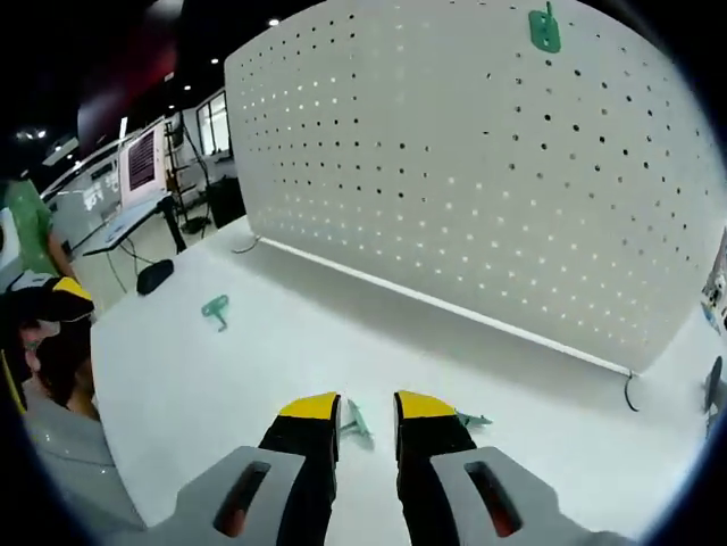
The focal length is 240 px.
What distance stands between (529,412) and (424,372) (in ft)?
0.387

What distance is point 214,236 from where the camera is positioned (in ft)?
1.558

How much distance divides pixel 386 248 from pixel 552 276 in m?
0.189

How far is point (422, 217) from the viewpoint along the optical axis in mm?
234

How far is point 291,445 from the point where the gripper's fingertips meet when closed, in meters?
0.077

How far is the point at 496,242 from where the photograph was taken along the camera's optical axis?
0.665 feet

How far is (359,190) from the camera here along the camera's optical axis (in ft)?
0.836

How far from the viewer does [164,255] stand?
2.064 metres

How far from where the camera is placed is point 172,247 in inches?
85.82

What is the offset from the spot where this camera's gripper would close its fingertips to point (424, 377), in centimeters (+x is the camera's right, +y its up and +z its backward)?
(4.3, -3.5, -8.4)

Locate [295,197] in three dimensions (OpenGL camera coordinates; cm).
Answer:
(-10.1, 11.9, -31.6)

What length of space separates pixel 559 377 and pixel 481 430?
0.119m

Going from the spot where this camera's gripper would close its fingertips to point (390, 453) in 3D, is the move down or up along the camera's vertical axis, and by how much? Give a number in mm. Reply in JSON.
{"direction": "down", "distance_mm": 81}

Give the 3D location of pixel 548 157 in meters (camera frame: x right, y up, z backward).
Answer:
(0.145, 0.099, -0.132)

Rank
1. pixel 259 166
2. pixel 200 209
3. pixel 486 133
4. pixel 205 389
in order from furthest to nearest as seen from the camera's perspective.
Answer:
pixel 200 209 → pixel 259 166 → pixel 205 389 → pixel 486 133

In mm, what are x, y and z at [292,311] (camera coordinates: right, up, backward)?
(-92, -36, -286)

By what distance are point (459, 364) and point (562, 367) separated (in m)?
0.135

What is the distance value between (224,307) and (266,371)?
0.433 ft

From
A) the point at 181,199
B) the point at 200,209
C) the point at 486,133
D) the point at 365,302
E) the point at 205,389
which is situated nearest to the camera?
the point at 486,133

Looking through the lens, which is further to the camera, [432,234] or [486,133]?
[432,234]

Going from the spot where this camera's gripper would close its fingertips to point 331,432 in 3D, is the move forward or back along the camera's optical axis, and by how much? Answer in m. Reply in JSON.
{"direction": "back", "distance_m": 0.058}

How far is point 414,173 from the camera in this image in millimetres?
210

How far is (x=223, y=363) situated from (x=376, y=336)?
0.575ft

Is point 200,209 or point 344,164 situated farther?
point 200,209

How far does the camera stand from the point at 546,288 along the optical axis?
0.193 metres

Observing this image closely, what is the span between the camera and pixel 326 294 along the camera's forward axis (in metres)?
0.309

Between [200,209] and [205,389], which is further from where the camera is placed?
[200,209]
